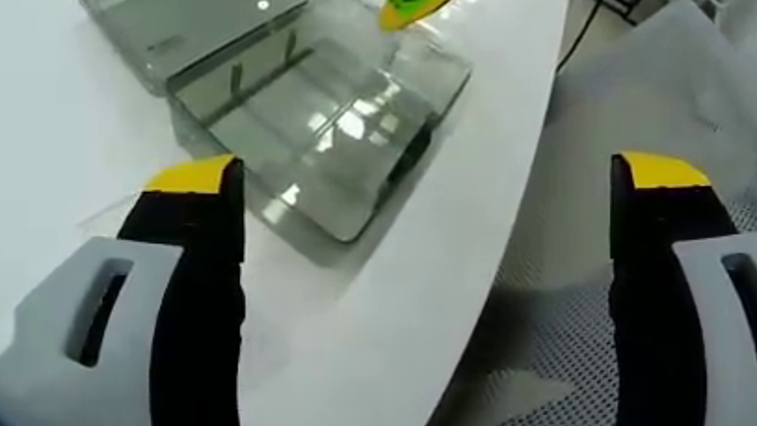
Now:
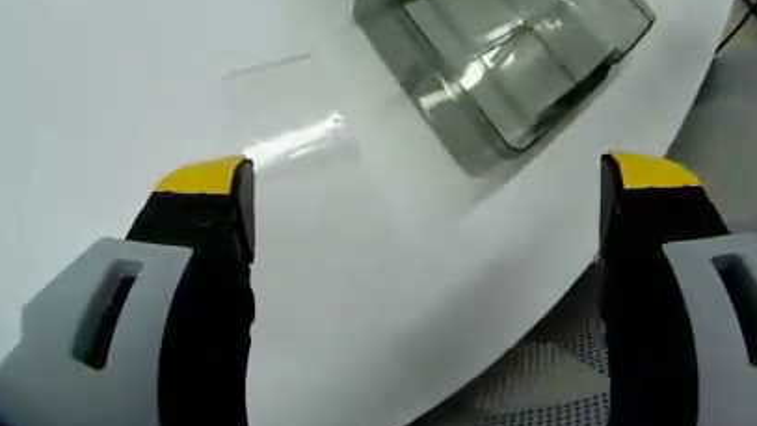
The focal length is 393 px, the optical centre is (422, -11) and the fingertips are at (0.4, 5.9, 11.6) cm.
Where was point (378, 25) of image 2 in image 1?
[198, 147]
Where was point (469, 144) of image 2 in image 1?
[314, 242]
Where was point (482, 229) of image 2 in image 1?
[351, 316]
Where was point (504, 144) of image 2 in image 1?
[336, 239]
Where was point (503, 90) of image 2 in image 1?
[336, 179]
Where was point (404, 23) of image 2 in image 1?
[214, 144]
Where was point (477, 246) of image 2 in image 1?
[351, 332]
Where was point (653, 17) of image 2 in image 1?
[471, 65]
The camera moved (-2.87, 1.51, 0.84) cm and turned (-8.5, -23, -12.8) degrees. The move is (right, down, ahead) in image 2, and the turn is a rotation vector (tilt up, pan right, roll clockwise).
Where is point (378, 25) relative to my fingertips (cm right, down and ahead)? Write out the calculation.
Match in image 1: (198, 147)
Lens distortion: too large to triangulate
Depth by eye ~ 18.9 cm
Right of the camera = (x - centre x) * depth / focal length = (378 - 422) * 18.9 / 393 = -2.1 cm
Down from the camera = (y - centre y) * depth / focal length = (25 - (-11)) * 18.9 / 393 = 1.7 cm
From the fingertips = (right, down, depth) - fingertips = (-2.1, 1.7, 18.9) - (0.4, 5.9, 11.6) = (-2.5, -4.2, 7.3) cm
Would closing now pinch that exact spot? no
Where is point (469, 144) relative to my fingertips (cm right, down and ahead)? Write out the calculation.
Match in image 1: (314, 242)
Lens distortion: too large to triangulate
Depth by eye ~ 15.7 cm
Right of the camera ~ 2.0 cm
Down from the camera ~ 6.6 cm
From the fingertips = (right, down, depth) - fingertips = (2.0, 6.6, 15.7) - (0.4, 5.9, 11.6) = (1.6, 0.7, 4.1) cm
Would closing now pinch that exact spot? no
